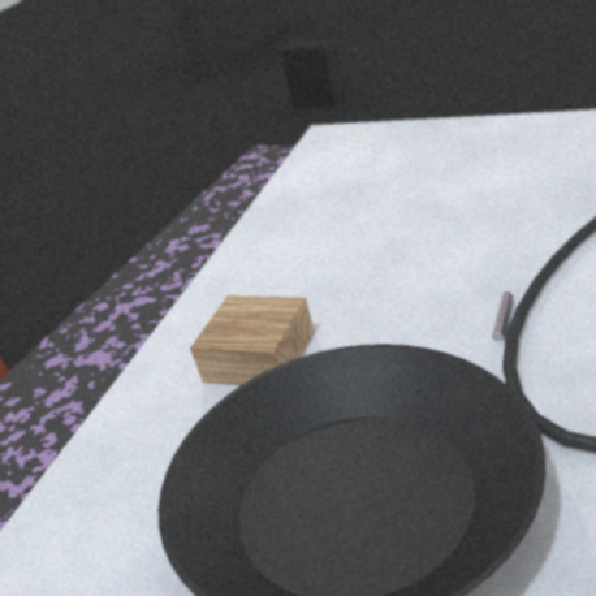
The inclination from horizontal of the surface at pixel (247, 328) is 0 deg.
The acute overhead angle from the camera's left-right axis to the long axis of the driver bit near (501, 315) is 71 deg.
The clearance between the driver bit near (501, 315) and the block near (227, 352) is 8.9 centimetres.
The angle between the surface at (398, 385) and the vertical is 51 deg.
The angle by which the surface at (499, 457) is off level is 39 deg.
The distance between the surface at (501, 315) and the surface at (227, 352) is 13.0 centimetres.
